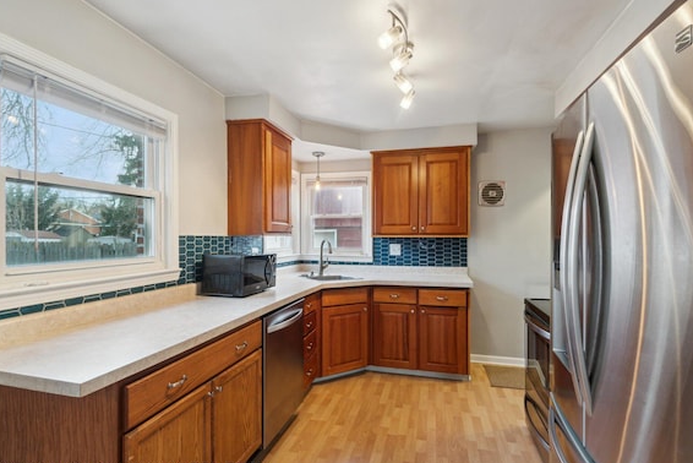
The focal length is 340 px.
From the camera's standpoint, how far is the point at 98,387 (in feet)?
3.24

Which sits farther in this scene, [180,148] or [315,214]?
[315,214]

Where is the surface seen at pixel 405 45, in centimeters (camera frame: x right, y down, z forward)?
(31, -98, 181)

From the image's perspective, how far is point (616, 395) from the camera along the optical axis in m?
0.80

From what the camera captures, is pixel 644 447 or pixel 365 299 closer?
pixel 644 447

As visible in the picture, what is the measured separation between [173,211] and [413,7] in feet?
5.80

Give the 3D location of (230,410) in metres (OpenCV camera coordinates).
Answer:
(-0.57, 0.88, 1.66)

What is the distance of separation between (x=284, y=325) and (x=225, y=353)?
0.62 m

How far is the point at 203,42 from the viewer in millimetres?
1918

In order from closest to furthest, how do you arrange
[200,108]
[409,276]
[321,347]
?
[200,108] → [321,347] → [409,276]

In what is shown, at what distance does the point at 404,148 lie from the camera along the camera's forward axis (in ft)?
11.5

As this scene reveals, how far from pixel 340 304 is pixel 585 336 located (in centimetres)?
236

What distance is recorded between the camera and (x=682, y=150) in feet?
2.09

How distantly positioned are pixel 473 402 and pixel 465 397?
0.09 metres

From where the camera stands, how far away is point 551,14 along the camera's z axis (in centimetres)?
167

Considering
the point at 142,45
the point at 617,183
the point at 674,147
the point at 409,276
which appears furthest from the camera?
the point at 409,276

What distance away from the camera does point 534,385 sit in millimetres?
2161

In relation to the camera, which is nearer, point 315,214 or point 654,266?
point 654,266

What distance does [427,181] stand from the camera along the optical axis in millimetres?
3465

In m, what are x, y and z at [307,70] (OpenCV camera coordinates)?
(-0.26, -1.06, 2.24)

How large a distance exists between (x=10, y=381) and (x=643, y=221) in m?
1.72

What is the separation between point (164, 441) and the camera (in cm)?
126

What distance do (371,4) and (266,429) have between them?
2333 mm
